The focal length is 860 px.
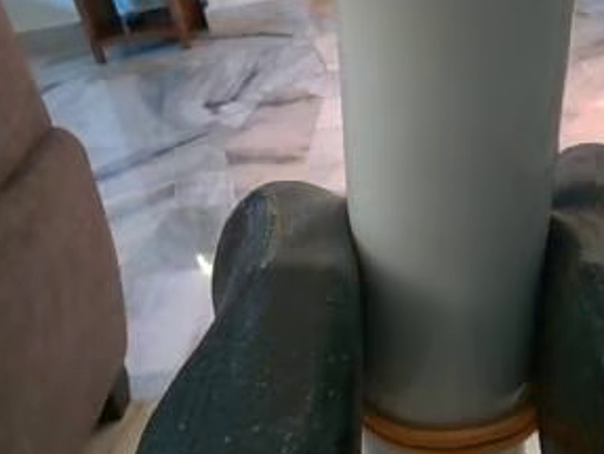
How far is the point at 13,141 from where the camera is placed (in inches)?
40.28

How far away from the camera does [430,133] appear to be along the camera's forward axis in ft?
0.246

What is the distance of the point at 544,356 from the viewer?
85 millimetres

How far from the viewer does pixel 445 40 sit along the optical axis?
0.070 m

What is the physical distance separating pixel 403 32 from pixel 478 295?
26 mm

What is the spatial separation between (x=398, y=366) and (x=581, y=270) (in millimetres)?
22

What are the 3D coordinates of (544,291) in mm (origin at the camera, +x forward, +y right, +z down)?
(84, 24, 6)

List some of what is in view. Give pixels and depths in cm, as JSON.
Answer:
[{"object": "broom handle", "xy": [438, 181], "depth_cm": 7.6}]

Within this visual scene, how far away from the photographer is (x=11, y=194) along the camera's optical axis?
99.1 centimetres

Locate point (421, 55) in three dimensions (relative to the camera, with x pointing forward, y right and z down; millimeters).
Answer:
(72, 10, -15)

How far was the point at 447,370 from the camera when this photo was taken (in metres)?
0.087

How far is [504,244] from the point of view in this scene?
0.257 ft

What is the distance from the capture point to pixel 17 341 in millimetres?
959
